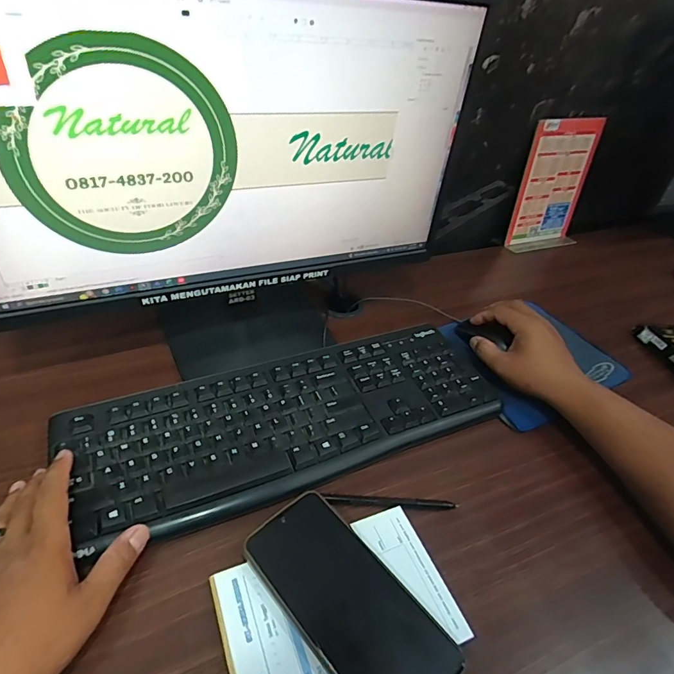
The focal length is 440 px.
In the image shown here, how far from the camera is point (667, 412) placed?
57.2 centimetres

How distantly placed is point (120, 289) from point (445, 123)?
1.270 ft

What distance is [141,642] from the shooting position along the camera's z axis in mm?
303

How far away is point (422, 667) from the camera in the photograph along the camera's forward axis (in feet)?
1.00

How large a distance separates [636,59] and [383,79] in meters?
0.55

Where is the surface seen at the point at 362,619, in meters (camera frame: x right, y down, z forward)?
(0.018, 0.202, 0.321)

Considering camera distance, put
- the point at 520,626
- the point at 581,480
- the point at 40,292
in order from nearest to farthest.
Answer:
the point at 520,626
the point at 40,292
the point at 581,480

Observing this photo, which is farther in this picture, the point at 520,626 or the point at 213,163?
the point at 213,163

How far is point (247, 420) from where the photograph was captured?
429 millimetres

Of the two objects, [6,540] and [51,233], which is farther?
[51,233]

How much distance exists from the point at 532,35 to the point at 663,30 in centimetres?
23.7

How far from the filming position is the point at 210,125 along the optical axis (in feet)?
1.25

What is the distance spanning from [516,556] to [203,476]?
0.28 m

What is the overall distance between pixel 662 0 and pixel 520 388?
62.1 cm

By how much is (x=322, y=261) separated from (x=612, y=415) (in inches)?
13.45

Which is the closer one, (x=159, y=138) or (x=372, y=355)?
(x=159, y=138)

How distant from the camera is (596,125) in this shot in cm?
77.1

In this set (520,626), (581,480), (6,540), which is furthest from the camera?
(581,480)

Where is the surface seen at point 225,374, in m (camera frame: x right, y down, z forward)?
(-0.120, 0.040, 0.470)

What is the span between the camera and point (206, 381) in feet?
1.50

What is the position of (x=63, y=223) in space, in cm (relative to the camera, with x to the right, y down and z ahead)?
(-23.9, -9.9, 37.7)

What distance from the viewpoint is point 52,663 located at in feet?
0.87

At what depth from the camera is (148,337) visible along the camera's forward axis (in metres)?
0.53
